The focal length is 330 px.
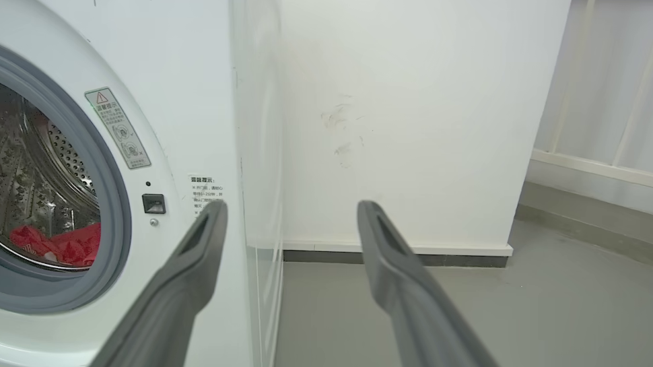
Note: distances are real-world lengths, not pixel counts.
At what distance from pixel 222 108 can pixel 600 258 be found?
4.323 ft

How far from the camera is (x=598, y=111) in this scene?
4.455ft

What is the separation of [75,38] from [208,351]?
1.183 feet

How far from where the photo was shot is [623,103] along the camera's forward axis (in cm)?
130.3

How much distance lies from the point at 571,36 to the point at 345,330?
4.469 feet

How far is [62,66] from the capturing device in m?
0.275

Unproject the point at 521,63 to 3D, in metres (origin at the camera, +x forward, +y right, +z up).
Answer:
(0.868, 0.474, 0.293)

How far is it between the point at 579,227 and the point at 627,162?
1.075 feet

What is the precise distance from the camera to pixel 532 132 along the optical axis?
3.048 feet

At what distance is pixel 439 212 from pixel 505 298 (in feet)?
0.934

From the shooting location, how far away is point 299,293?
920 millimetres

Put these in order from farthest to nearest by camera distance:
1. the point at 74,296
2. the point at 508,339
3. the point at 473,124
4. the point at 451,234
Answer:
the point at 451,234 > the point at 473,124 > the point at 508,339 > the point at 74,296

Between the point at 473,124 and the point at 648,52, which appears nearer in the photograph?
the point at 473,124

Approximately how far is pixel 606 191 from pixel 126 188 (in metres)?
1.719

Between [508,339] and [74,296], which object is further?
[508,339]

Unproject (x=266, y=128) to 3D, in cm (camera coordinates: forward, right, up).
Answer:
(47.7, -8.6, 7.9)

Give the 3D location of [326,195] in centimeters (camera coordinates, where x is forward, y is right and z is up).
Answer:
(97.9, -0.2, -3.4)

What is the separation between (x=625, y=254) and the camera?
1.170m

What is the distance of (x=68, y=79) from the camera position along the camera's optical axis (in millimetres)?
280

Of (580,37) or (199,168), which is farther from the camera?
(580,37)

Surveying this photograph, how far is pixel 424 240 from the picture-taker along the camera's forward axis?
3.398ft

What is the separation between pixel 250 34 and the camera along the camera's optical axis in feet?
1.063

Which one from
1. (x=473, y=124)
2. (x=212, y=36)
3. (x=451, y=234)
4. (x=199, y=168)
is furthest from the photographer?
(x=451, y=234)
